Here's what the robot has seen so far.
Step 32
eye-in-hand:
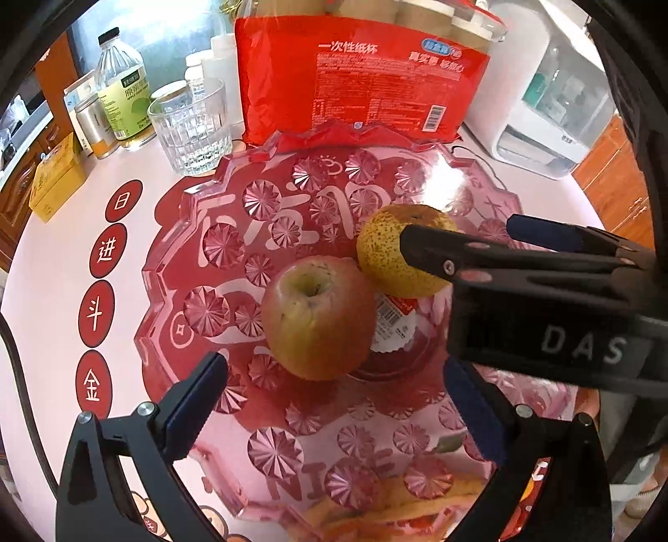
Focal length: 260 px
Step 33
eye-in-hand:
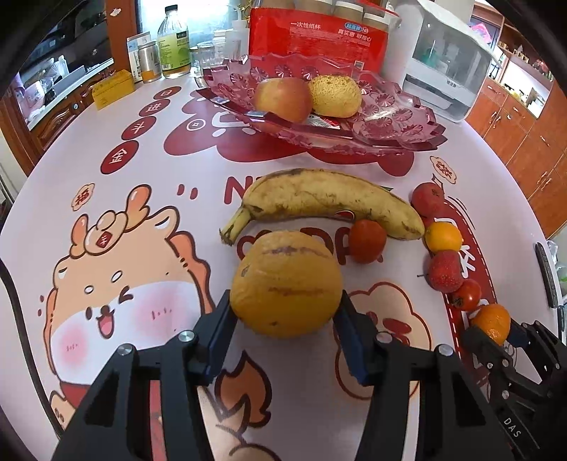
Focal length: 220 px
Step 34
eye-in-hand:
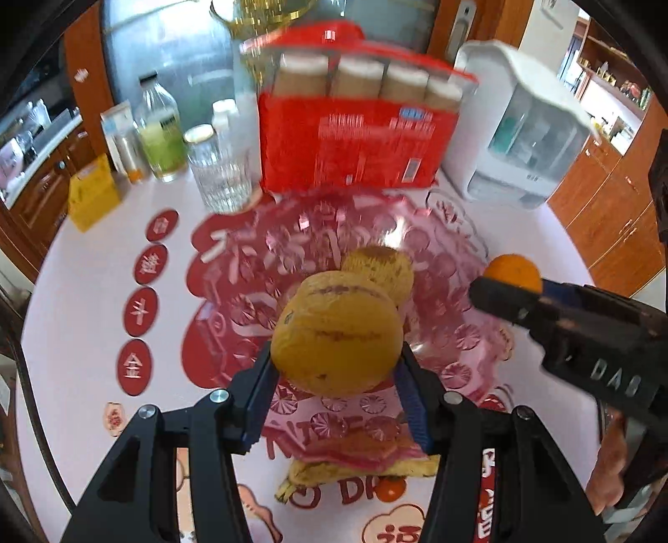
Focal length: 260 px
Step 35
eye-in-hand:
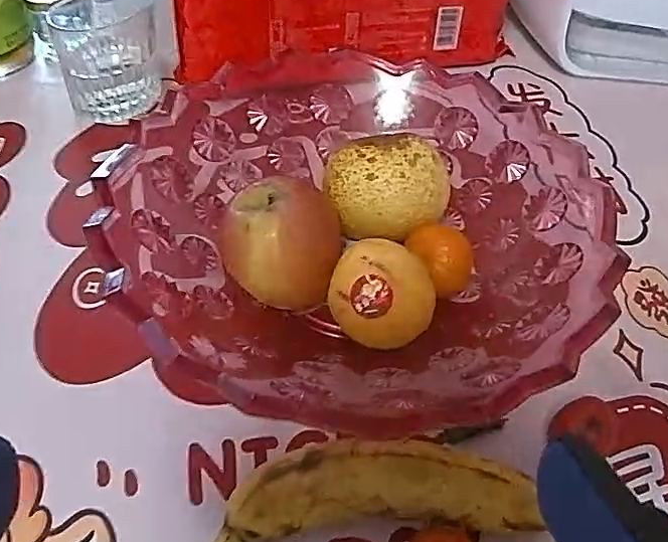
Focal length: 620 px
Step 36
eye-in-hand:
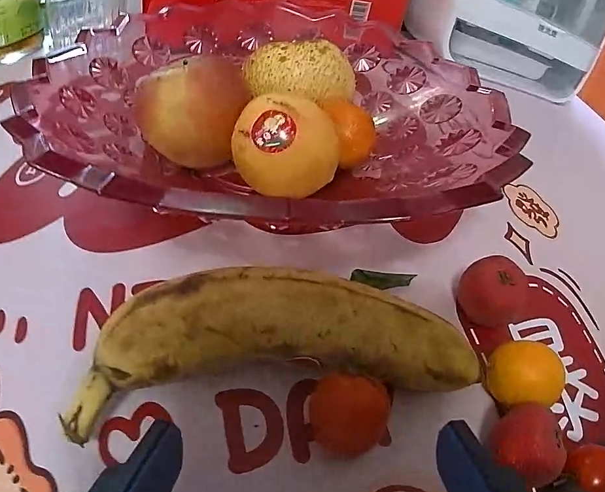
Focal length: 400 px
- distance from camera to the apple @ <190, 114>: 7.4 inches
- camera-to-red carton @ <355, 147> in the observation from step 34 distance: 11.7 inches
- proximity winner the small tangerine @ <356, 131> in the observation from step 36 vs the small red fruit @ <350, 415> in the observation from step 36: the small red fruit
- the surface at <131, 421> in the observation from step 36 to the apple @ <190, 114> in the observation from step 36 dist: 5.6 inches
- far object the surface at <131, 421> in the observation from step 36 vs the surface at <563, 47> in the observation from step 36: the surface at <563, 47> in the observation from step 36
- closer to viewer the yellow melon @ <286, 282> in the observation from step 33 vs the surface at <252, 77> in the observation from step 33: the yellow melon @ <286, 282> in the observation from step 33
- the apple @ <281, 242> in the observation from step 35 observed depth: 11.8 inches
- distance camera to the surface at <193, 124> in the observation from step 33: 9.2 inches
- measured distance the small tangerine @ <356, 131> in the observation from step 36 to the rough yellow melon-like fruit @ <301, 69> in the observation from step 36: 2.0 inches
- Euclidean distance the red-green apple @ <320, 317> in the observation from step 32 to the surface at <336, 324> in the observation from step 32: 0.3 inches
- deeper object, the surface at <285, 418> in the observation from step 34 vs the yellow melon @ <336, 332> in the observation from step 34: the surface at <285, 418> in the observation from step 34
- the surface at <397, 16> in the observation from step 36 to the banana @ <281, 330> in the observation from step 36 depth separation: 10.7 inches
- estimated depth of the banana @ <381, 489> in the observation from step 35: 9.7 inches
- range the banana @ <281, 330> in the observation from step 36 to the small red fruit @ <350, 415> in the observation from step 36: 1.4 inches
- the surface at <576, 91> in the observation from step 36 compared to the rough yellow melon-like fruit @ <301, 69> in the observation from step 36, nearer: the rough yellow melon-like fruit @ <301, 69> in the observation from step 36
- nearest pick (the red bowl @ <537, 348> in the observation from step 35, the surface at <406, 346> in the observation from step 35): the red bowl @ <537, 348> in the observation from step 35
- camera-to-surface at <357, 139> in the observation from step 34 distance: 11.3 inches
